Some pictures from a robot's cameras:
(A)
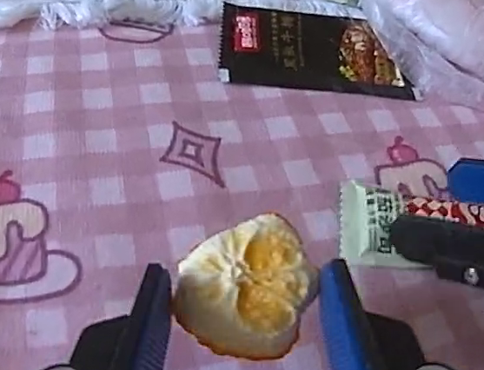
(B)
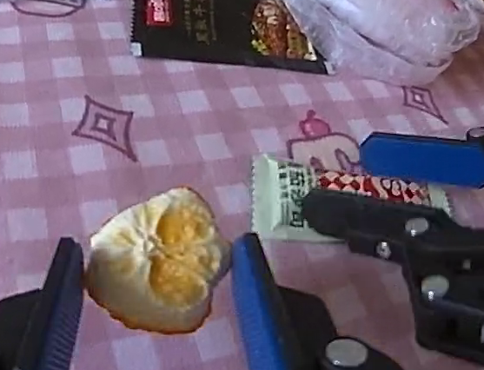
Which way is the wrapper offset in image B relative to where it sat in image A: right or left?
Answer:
left
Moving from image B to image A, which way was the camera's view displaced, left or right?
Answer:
left
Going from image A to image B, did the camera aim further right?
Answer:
yes
